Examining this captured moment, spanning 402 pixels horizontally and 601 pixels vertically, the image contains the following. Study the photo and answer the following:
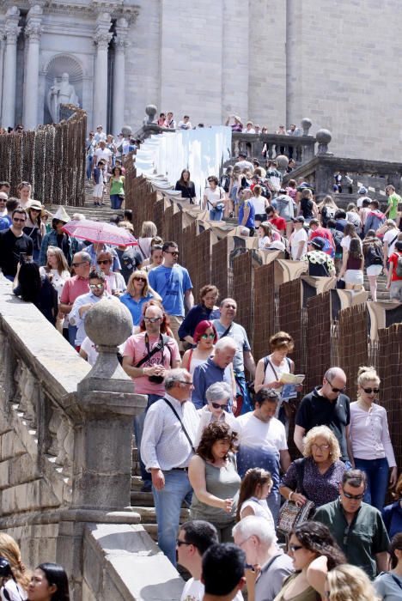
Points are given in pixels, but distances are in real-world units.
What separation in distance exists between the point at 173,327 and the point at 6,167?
12.2 metres

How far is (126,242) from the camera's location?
16688 millimetres

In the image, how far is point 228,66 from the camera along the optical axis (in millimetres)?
44688

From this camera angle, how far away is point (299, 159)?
35.9m

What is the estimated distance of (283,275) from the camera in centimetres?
1462

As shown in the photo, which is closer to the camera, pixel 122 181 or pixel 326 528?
pixel 326 528

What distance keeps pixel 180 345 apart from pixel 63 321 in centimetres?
148

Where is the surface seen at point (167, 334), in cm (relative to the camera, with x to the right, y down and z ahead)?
(-31, 32, 1225)

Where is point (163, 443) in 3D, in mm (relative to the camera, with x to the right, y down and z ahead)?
(-286, 1097, 10062)

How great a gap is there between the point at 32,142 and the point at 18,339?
15747 millimetres

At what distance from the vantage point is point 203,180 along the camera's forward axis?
98.6 feet

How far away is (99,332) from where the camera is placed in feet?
31.1

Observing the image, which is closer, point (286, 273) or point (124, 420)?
point (124, 420)

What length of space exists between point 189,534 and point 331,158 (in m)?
23.5

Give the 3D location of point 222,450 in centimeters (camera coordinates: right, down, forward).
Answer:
(16, 106, 932)

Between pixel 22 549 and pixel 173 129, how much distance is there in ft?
85.8

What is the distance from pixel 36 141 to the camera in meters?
26.4

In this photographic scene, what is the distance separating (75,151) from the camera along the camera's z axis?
27375mm

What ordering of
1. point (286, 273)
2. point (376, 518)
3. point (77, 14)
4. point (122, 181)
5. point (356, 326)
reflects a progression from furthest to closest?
1. point (77, 14)
2. point (122, 181)
3. point (286, 273)
4. point (356, 326)
5. point (376, 518)

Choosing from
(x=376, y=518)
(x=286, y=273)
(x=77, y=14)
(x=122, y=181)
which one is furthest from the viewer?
(x=77, y=14)

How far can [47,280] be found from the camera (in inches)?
539

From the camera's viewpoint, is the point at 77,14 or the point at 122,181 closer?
the point at 122,181

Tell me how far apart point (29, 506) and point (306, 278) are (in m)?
4.50
